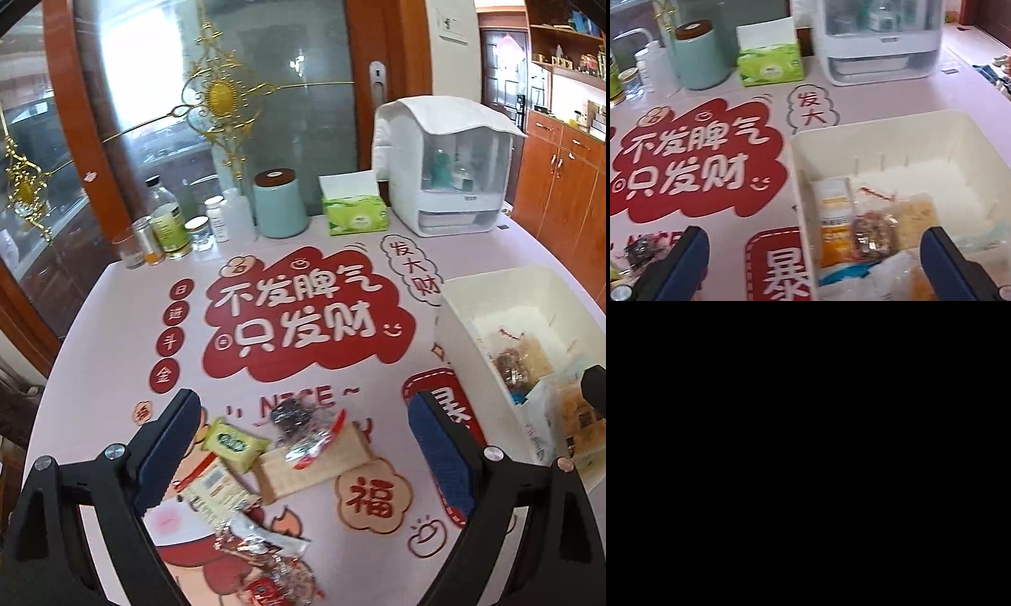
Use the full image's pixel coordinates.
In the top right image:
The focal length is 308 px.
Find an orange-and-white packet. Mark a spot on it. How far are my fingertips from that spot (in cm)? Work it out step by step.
Where the fingertips would meet: at (817, 230), depth ≈ 12.9 cm
Orange-and-white packet: at (834, 222), depth ≈ 33.9 cm
Forward = object depth − fingertip depth = 33.9 − 12.9 = 21.0 cm
Right of the fingertips ≈ 2.1 cm
Down from the fingertips ≈ 5.0 cm
Distance = √(forward² + right² + down²) = √(21.0² + 2.1² + 5.0²) = 21.7 cm
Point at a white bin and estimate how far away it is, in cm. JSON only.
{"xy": [966, 155], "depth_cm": 38.6}
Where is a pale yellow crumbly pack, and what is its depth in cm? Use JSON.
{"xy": [914, 212], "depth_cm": 33.3}
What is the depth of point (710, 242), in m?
0.356
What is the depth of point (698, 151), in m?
0.487
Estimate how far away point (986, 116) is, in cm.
50.4
